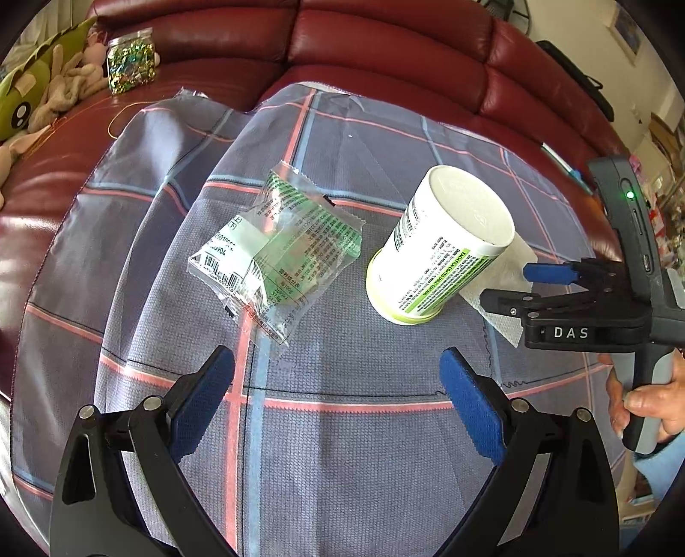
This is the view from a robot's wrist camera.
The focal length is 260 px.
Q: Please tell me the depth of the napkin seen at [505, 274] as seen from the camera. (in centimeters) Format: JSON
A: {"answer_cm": 19.9}
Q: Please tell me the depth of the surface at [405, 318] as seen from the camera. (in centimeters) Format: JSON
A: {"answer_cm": 15.2}
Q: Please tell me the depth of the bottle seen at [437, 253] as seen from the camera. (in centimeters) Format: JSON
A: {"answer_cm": 10.5}
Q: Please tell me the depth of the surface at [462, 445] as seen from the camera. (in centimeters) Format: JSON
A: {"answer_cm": 12.9}
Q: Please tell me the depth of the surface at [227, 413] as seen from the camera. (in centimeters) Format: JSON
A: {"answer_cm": 11.6}
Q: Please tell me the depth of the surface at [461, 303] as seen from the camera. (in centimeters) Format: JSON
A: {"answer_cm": 18.2}
